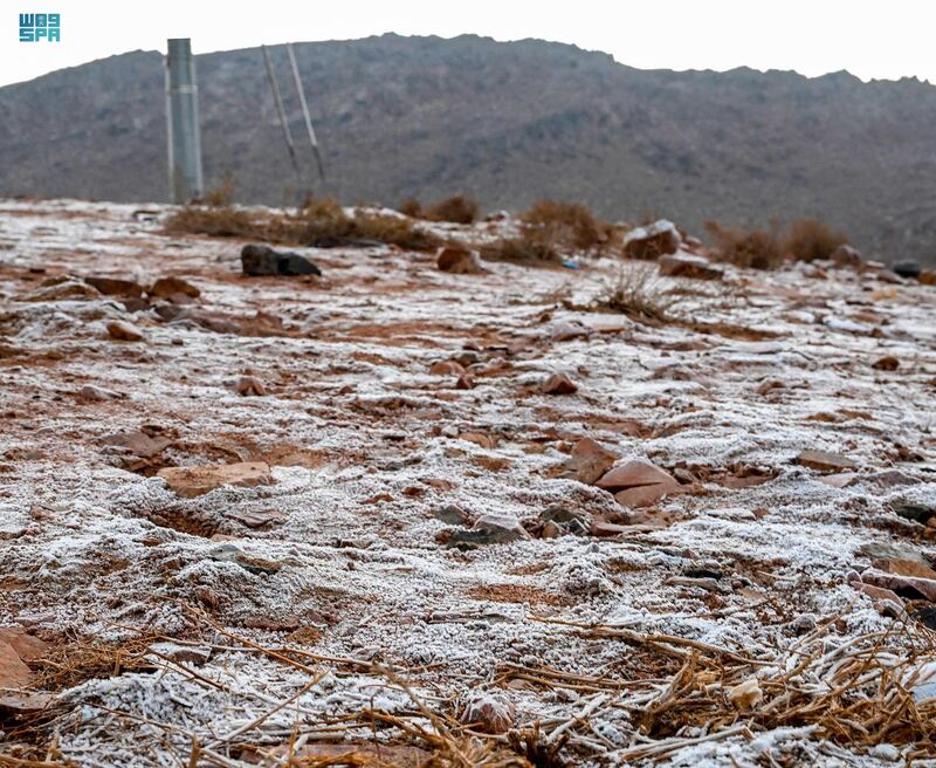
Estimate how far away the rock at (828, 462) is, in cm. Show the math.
Endpoints: (794, 458), (856, 465)
True size ≈ 14.6 cm
Size in the image = √((856 − 794)² + (465 − 458)²) = 62 px
Focal length ≈ 990 px
Depth = focal length × true size / size in the image = 990 × 14.6 / 62 = 233.1 cm
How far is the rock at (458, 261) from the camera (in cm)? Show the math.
Endpoints: (436, 264), (486, 269)
True size ≈ 32.4 cm
Size in the image = √((486 − 436)² + (269 − 264)²) = 50 px
Depth = focal length × true size / size in the image = 990 × 32.4 / 50 = 641.5 cm
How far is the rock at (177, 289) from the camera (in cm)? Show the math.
Endpoints: (149, 286), (201, 295)
True size ≈ 23.1 cm
Size in the image = √((201 − 149)² + (295 − 286)²) = 53 px
Depth = focal length × true size / size in the image = 990 × 23.1 / 53 = 431.5 cm
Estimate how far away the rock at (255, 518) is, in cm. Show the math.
Endpoints: (230, 518), (283, 516)
True size ≈ 9.9 cm
Size in the image = √((283 − 230)² + (518 − 516)²) = 53 px
Depth = focal length × true size / size in the image = 990 × 9.9 / 53 = 184.9 cm
